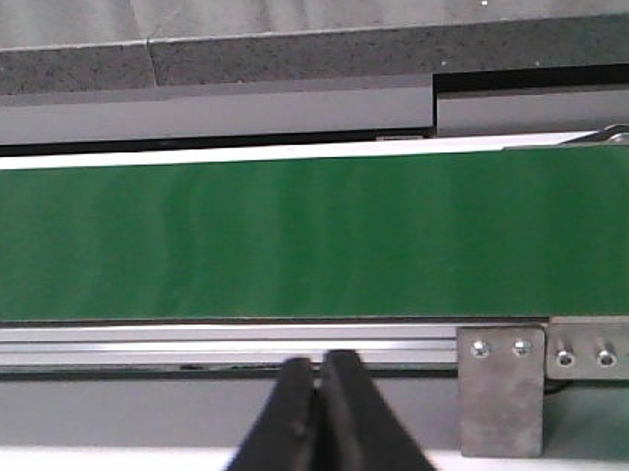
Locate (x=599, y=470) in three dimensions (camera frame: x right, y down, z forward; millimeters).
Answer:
(116, 95, 304)

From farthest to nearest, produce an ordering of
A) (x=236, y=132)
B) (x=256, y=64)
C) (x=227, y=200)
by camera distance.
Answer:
(x=236, y=132) > (x=256, y=64) > (x=227, y=200)

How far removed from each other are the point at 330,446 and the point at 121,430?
288 millimetres

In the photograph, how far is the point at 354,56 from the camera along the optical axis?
55.4 centimetres

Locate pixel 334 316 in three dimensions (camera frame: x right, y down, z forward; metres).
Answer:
(0.008, 0.032, 0.298)

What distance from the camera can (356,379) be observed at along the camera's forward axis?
0.10 metres

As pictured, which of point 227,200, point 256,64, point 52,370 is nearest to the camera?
point 52,370

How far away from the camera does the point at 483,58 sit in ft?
1.78

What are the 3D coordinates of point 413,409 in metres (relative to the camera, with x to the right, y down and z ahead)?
(0.045, 0.080, 0.343)

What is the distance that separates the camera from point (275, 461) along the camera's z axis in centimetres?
8.3

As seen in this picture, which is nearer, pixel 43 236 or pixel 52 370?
pixel 52 370

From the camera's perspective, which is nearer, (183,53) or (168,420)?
(168,420)

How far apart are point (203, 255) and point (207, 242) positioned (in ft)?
0.04

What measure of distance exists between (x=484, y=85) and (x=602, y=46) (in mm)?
90

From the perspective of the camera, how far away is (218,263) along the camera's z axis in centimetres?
33.9

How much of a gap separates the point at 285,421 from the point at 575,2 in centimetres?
53.6

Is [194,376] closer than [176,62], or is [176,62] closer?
[194,376]

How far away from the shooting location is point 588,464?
0.31m

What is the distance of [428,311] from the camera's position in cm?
29.3

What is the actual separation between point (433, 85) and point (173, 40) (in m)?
0.20

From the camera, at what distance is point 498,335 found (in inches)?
11.22

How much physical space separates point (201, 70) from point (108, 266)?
0.27 m

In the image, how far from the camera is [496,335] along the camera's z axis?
0.935ft
